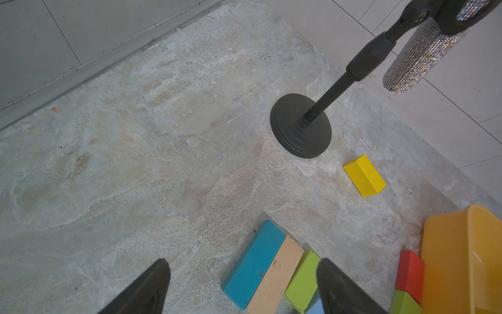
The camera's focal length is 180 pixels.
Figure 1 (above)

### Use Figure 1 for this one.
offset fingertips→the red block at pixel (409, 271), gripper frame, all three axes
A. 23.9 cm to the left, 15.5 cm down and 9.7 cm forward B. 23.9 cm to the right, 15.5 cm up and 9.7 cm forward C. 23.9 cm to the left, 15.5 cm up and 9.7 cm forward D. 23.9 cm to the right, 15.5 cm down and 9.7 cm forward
D. 23.9 cm to the right, 15.5 cm down and 9.7 cm forward

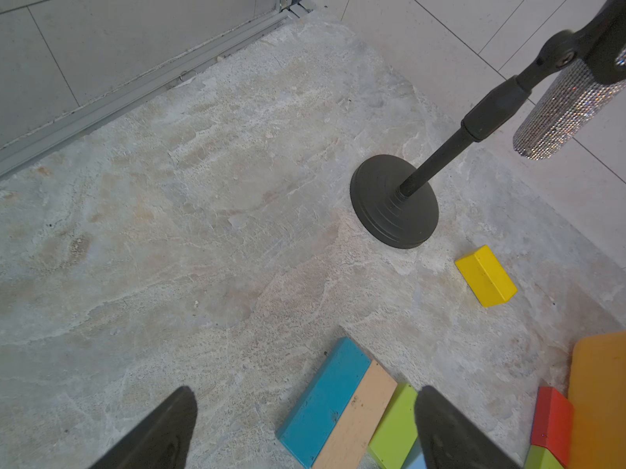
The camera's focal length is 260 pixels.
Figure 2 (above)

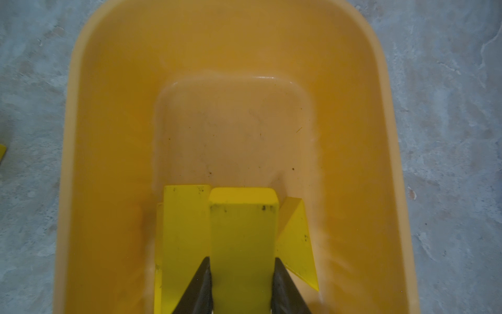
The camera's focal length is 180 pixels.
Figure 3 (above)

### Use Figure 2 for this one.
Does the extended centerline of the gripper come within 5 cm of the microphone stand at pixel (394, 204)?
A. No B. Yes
A. No

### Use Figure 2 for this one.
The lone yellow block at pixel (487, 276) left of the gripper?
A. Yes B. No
B. No

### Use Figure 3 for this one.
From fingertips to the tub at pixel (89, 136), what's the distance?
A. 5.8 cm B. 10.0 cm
B. 10.0 cm

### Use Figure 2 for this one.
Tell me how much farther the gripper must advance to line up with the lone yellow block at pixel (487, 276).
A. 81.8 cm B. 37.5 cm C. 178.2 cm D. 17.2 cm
D. 17.2 cm

